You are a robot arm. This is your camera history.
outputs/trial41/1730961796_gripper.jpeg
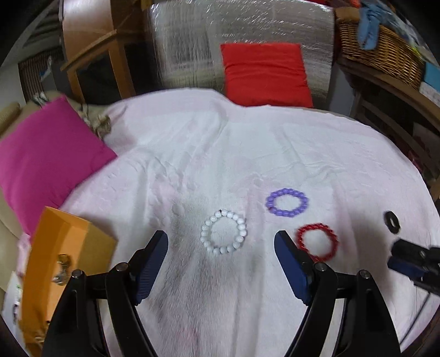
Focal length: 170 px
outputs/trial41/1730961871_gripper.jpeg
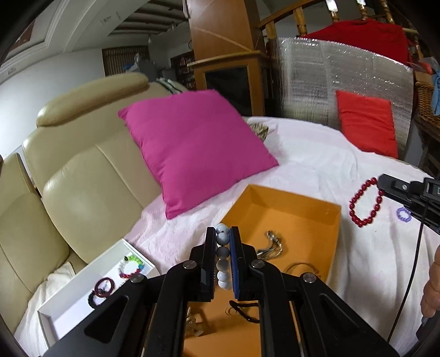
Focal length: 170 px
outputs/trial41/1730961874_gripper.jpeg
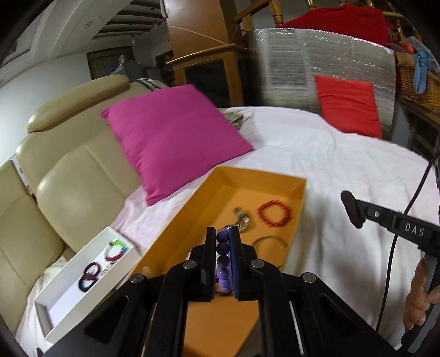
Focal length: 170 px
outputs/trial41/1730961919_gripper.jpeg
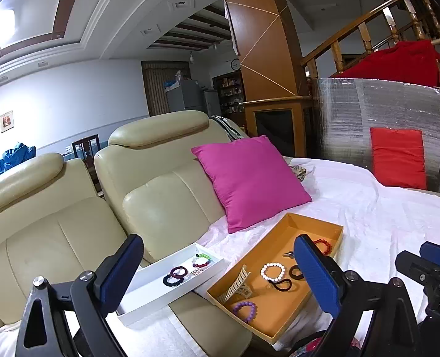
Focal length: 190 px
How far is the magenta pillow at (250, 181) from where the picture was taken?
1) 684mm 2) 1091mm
1
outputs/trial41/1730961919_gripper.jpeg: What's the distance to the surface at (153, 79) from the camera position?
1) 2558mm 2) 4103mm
2
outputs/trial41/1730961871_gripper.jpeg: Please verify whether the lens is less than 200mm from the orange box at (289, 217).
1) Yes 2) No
2
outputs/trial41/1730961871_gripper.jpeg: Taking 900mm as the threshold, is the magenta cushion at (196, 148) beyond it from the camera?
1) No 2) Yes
1
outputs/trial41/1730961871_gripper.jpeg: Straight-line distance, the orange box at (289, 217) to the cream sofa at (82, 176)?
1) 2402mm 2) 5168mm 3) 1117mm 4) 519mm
4
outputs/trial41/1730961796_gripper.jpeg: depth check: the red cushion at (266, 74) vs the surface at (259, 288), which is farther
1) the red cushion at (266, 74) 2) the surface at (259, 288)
1
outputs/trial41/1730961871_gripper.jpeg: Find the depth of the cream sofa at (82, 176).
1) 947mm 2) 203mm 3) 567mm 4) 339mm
4
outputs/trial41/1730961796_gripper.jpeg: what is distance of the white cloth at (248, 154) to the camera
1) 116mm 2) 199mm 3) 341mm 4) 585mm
3
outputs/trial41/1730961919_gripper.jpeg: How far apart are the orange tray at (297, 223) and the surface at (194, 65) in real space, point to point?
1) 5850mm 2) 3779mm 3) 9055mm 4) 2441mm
1
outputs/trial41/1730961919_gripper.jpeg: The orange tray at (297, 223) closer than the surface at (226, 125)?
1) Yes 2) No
1
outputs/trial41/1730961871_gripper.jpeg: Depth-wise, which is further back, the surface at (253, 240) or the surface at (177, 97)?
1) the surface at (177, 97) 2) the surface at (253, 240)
1
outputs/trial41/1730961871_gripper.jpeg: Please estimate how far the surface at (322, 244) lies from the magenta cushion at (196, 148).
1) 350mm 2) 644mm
1
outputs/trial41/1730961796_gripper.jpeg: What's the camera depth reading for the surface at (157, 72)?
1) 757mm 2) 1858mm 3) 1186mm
1
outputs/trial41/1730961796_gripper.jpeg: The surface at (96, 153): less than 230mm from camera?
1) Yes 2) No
2
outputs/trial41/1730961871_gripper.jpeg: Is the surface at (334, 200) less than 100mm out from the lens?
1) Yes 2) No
2
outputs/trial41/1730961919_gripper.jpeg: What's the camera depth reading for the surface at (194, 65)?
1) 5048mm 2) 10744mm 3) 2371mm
1
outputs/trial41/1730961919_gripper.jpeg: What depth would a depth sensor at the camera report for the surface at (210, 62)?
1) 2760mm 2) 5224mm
2
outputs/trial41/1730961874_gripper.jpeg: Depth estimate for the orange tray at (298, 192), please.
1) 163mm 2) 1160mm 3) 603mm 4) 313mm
4
